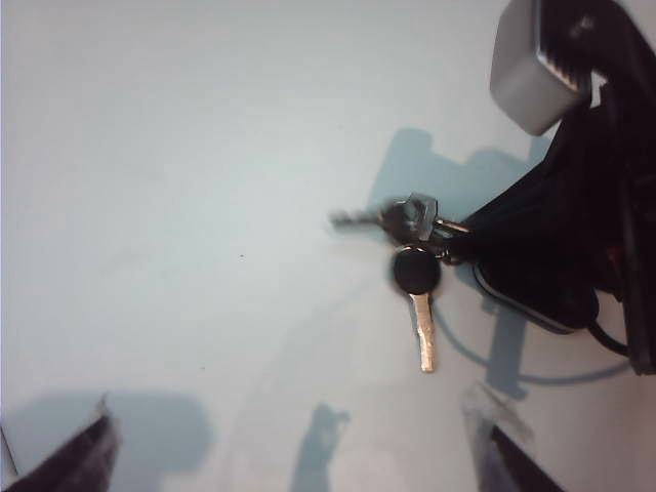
1. How much distance separates the camera from the spot at (158, 453)? Give it in inches. Tell me briefly.
That's 7.8 in.
2. How much distance separates the camera from the spot at (182, 118)? Give it in inches. Tell me briefly.
That's 10.6 in.
3. How much distance separates the camera from the spot at (88, 149)? Give it in inches. Tell me briefly.
That's 9.9 in.
